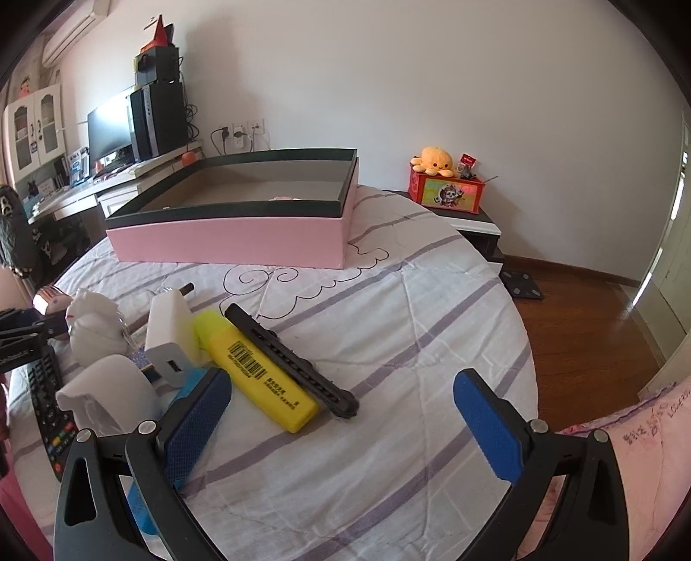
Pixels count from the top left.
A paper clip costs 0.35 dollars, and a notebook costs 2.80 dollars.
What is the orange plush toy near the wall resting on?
A colourful red box
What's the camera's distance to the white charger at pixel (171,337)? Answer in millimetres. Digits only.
121
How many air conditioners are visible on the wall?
There is one air conditioner visible.
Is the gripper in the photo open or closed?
It is open
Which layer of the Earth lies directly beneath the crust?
The mantle
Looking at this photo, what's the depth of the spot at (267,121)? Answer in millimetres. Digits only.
1078
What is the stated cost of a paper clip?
The stated cost of a paper clip is 0.35 dollars.
